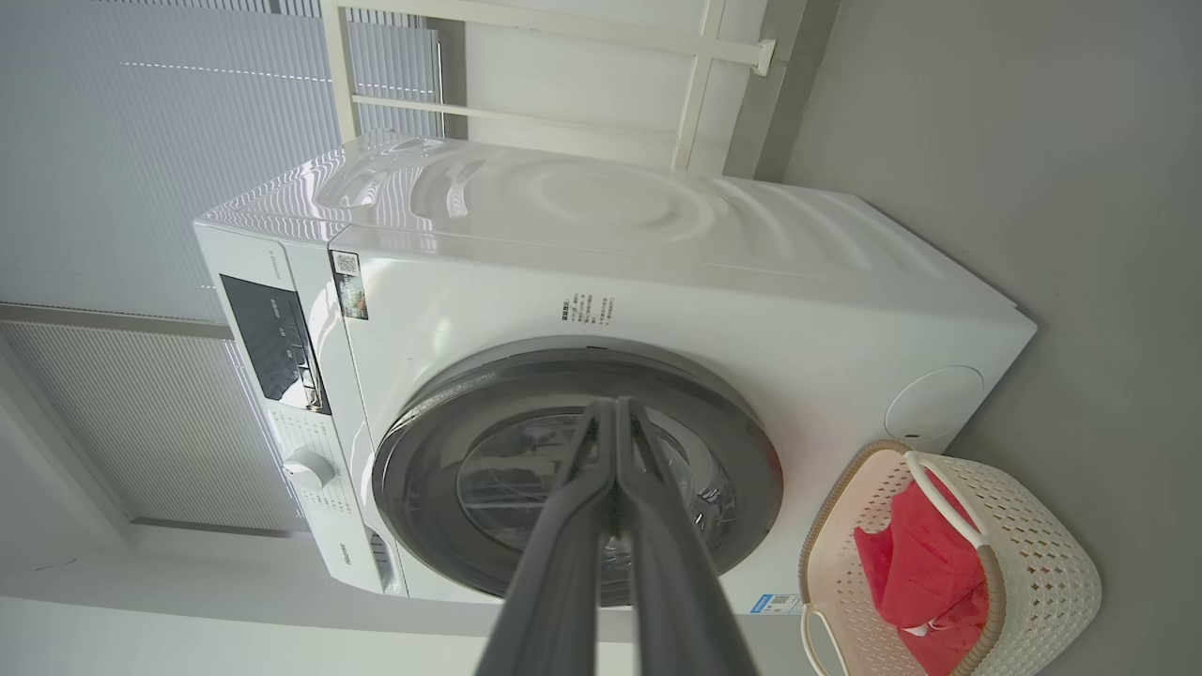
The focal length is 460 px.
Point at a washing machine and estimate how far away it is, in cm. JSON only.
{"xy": [470, 284], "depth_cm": 41.6}
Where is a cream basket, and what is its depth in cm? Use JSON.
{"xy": [1040, 574], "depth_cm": 34.6}
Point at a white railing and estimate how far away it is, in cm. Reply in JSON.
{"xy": [620, 34], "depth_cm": 97.4}
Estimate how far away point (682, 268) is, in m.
0.445
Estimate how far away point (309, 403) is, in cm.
51.7
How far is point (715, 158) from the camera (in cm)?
120.1
